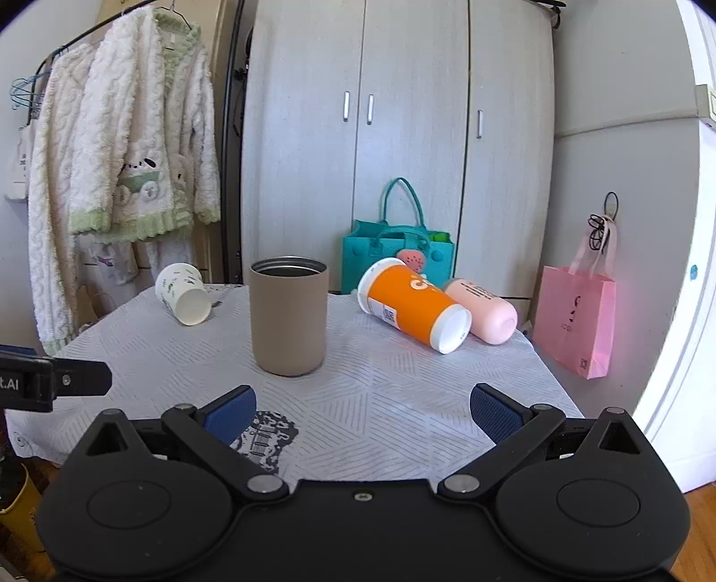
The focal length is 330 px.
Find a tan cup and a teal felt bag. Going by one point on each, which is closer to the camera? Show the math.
Tan cup: pixel (287, 288), depth: about 27.7 cm
Teal felt bag: pixel (371, 241), depth: about 83.8 cm
Comparison: 27.7 < 83.8
Closer to the camera: tan cup
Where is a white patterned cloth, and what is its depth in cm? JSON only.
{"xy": [386, 405], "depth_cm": 28.6}
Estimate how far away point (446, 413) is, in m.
0.281
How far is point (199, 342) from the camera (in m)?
0.358
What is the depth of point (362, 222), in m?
0.952
